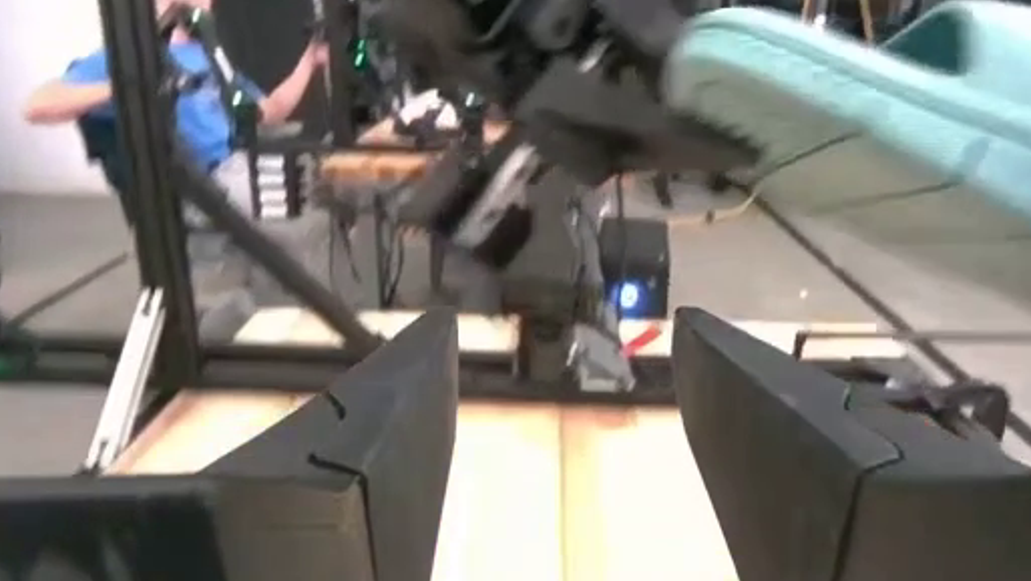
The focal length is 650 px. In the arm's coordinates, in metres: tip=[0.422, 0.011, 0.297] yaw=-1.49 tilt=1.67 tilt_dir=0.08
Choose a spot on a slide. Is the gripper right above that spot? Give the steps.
Slide: pixel (967, 137)
Spot straight below the gripper: below the picture
Error right in the picture ≈ 0.089 m
Error up in the picture ≈ 0.044 m
Picture right, in the arm's axes = (cos(yaw), sin(yaw)) = (cos(-1.49), sin(-1.49)) = (0.081, -0.997)
Picture up, in the arm's axes = (-sin(yaw), cos(yaw)) = (0.997, 0.081)
Move = error right × picture right + error up × picture up = 0.089 × (0.081, -0.997) + 0.044 × (0.997, 0.081) = (0.051, -0.085) m
Target = tip + move = (0.422, 0.011) + (0.051, -0.085) = (0.473, -0.074) m
Length of the move = √(0.051² + (-0.085)²) = 0.099 m
Lined up (within 0.02 m)? 0.099 ≥ 0.02, so no
